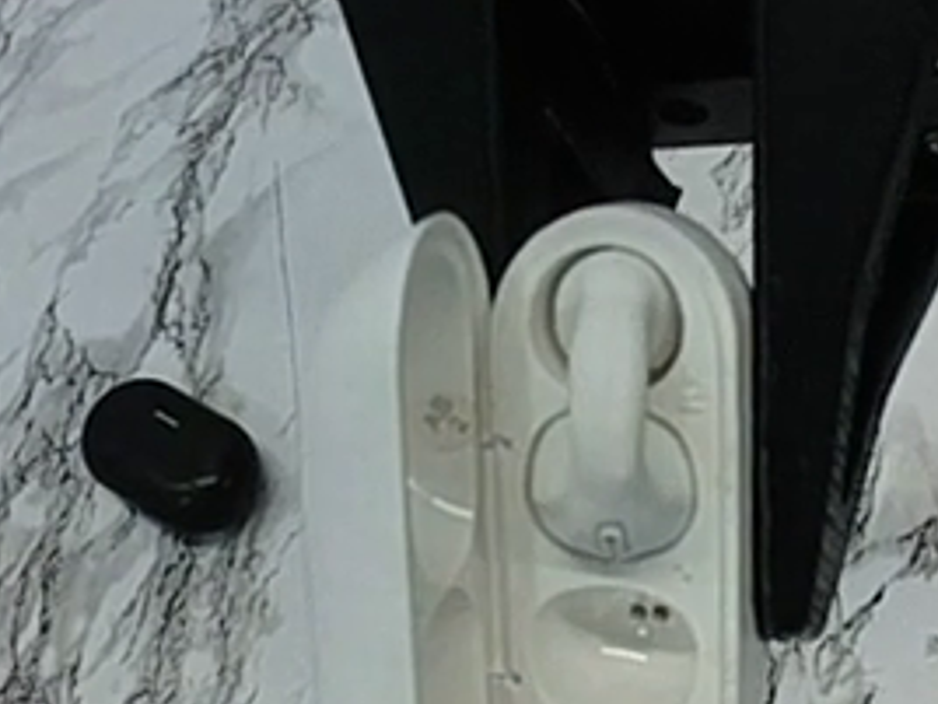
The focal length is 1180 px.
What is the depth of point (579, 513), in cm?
10.6
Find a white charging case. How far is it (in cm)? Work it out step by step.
Location: (470, 632)
Endpoints: (311, 562), (748, 546)
Size in the image = √((748 - 311)² + (562 - 546)²) = 437 px
Physical size ≈ 3.9 cm
Depth = focal length × physical size / size in the image = 1180 × 3.9 / 437 = 10.5 cm
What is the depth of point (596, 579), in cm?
10.6
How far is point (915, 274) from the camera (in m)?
0.137
